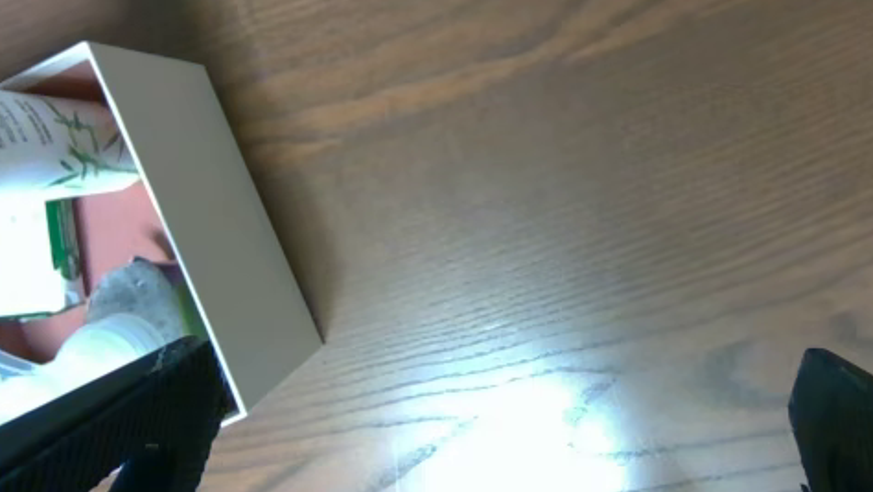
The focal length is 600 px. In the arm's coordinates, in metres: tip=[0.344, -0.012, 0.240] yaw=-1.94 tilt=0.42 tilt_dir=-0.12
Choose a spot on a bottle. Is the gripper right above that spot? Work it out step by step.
Bottle: at (10, 144)
Where the gripper would land: (545, 227)
Error right in the picture: about -0.226 m
Error up in the picture: about 0.043 m
Picture right, in the arm's axes = (cos(yaw), sin(yaw)) = (cos(-1.94), sin(-1.94)) = (-0.361, -0.933)
Picture up, in the arm's axes = (-sin(yaw), cos(yaw)) = (0.933, -0.361)
Move = error right * picture right + error up * picture up = -0.226 * (-0.361, -0.933) + 0.043 * (0.933, -0.361) = (0.122, 0.195) m
Goal = tip + move = (0.344, -0.012) + (0.122, 0.195) = (0.466, 0.183) m
Length of the move = sqrt(0.122^2 + 0.195^2) = 0.230 m
Lined up (within 0.02 m)? 0.230 >= 0.02, so no
